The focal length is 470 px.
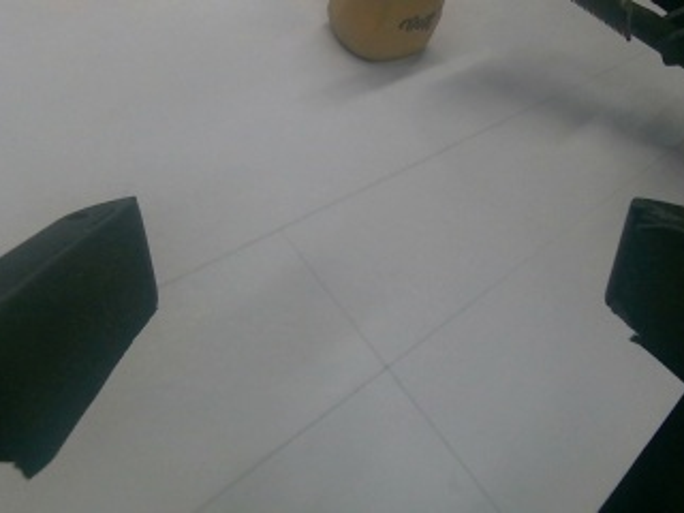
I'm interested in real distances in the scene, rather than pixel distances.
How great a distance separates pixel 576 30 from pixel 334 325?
411 millimetres

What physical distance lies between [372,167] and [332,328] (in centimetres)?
11.4

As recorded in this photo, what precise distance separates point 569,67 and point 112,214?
443 mm

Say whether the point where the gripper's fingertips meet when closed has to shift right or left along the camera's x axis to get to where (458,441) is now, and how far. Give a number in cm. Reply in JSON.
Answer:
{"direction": "right", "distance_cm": 4.7}

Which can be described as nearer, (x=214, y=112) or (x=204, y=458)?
(x=204, y=458)

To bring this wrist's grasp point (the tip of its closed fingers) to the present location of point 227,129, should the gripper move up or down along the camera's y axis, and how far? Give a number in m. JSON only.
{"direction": "up", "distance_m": 0.073}

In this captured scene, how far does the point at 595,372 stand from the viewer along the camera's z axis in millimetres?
248

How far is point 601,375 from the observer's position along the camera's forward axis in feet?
0.813

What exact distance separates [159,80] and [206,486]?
23.8cm

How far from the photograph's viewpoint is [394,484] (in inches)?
7.71

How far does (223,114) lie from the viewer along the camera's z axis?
289 millimetres

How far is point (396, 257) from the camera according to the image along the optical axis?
25.9 cm

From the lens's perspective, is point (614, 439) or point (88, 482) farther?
point (614, 439)

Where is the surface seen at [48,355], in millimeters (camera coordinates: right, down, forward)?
(-40, 13, 63)

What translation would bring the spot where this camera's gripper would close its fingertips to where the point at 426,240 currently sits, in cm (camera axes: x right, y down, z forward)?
(4.3, -0.5, 16.3)

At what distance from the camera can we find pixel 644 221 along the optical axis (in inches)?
3.06

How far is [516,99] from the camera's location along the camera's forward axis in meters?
0.366

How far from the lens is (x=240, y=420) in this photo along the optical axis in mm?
196

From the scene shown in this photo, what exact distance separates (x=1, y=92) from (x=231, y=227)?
153 mm

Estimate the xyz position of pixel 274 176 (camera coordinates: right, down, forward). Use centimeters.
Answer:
(-3.9, -4.7, 27.2)

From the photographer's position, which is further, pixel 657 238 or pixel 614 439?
pixel 614 439

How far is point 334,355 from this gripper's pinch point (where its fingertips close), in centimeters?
12.5

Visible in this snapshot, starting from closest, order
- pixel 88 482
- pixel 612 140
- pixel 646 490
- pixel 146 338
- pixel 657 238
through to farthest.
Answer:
1. pixel 657 238
2. pixel 88 482
3. pixel 146 338
4. pixel 646 490
5. pixel 612 140

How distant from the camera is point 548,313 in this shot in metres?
0.262

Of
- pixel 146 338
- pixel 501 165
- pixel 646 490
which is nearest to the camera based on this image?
pixel 146 338

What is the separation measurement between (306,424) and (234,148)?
16.4 centimetres

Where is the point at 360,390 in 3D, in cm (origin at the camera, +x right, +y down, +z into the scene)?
(0.9, 6.2, 21.5)
